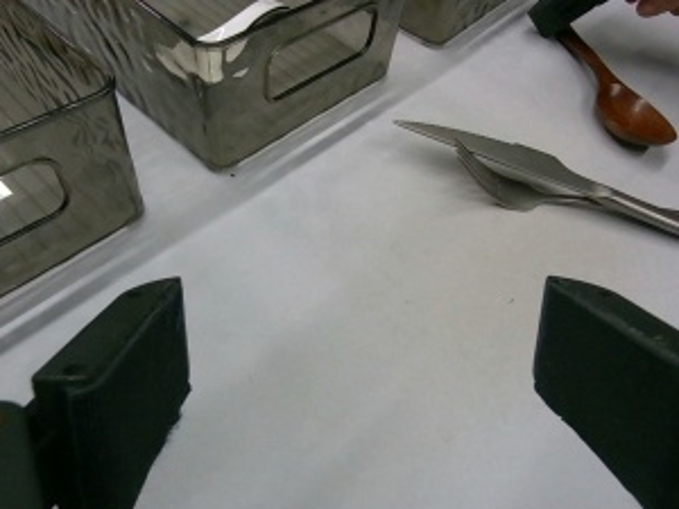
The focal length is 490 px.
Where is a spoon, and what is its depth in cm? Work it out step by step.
Location: (634, 123)
Endpoints: (595, 108), (621, 82)
Apparent span = √((621 - 595)² + (108 - 82)²) = 37 px
Real span ≈ 2.5 cm
Depth = focal length × real span / apparent span = 490 × 2.5 / 37 = 33.1 cm
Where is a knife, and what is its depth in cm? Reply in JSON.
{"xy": [521, 164], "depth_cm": 27.7}
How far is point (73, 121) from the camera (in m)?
0.182
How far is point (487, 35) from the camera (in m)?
0.378
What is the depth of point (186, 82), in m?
0.232
